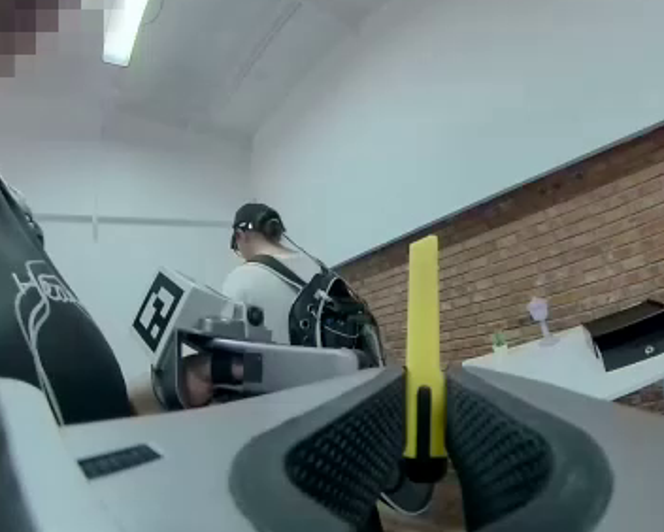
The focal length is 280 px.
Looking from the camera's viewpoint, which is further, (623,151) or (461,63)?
(461,63)

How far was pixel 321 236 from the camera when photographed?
2052 millimetres

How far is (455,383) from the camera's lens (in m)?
0.10

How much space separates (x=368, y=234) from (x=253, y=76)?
68.60 inches

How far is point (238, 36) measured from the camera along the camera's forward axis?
1831 mm

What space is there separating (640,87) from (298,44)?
90.44 inches

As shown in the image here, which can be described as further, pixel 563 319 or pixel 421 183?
pixel 421 183

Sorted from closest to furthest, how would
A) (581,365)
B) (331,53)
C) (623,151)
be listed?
(581,365) < (623,151) < (331,53)

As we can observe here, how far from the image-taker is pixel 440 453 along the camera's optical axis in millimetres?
100

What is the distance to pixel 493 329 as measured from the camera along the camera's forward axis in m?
1.29

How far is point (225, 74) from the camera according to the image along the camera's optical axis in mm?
2149

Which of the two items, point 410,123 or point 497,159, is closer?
point 497,159

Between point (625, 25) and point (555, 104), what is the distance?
1.744 ft

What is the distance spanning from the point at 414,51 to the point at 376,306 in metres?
1.64

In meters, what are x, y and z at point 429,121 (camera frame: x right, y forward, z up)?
(0.483, 1.329, 0.772)

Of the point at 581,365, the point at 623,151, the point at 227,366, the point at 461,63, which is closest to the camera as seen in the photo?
the point at 227,366

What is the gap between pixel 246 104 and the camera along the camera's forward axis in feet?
8.17

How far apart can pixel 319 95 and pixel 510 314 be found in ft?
6.72

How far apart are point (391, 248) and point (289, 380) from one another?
1.63 metres

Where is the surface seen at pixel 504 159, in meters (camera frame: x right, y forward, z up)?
(0.750, 1.041, 0.471)

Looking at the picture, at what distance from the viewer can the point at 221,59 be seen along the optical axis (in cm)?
200.6

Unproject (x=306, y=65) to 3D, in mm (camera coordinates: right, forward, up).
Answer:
(-315, 2099, 1635)

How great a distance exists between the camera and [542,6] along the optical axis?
759mm
